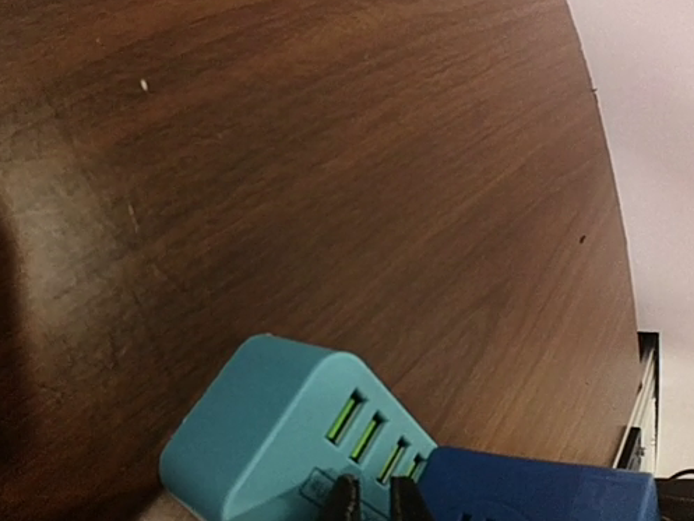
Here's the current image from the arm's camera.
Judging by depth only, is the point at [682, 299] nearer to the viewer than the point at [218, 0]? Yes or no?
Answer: No.
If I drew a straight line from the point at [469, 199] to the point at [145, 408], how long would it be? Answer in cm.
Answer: 15 cm.
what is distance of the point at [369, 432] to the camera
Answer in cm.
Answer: 10 cm.
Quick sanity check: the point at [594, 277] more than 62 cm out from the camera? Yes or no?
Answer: No.
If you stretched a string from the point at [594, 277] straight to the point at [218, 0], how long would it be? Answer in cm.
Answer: 30 cm.
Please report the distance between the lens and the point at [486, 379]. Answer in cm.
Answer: 20 cm.
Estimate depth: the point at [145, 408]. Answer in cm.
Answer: 10 cm.
